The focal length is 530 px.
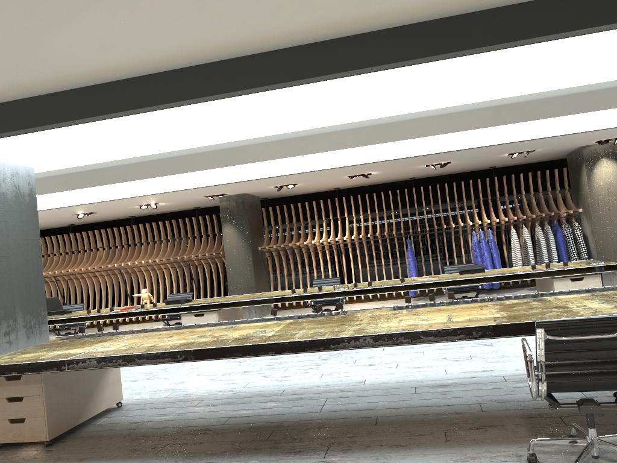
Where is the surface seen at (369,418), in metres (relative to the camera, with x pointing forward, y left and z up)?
(4.21, -0.48, -1.54)

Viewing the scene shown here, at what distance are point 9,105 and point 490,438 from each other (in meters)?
4.26

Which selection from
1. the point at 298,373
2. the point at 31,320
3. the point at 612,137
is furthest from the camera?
the point at 612,137

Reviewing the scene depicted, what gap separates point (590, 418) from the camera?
9.61 ft

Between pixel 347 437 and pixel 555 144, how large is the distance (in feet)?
26.2

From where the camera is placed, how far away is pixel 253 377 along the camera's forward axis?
606 centimetres

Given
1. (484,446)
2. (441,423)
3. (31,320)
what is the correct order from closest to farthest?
(484,446) < (441,423) < (31,320)

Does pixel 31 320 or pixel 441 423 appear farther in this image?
pixel 31 320

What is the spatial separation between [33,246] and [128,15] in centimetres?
330

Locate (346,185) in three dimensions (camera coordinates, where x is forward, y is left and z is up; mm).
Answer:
(12657, -892, 874)

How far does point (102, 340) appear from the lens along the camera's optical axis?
5005 millimetres

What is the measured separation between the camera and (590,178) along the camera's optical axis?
10.5 meters

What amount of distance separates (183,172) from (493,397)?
4.54 meters

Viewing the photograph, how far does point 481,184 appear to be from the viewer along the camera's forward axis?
59.6 feet

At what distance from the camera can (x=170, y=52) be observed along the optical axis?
11.7 feet

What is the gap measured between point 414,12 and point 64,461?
13.3 feet

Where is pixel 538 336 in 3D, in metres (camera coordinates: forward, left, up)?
(2.84, -1.22, -0.60)

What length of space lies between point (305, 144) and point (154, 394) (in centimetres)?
336

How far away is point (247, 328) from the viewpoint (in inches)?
184

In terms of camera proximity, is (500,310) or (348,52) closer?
(348,52)

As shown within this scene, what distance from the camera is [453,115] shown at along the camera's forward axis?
20.5 ft

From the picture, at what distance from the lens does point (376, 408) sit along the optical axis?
4428mm

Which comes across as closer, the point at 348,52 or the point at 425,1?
the point at 425,1
